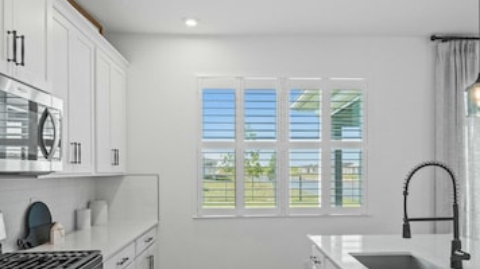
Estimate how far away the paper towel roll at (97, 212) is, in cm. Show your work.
Opposite edges: (98, 199), (98, 225)
True span ~ 24.9 cm
Apparent span = 225 - 199 = 26 px
Focal length ~ 390 px
Depth = focal length * true span / apparent span = 390 * 24.9 / 26 = 373.5 cm
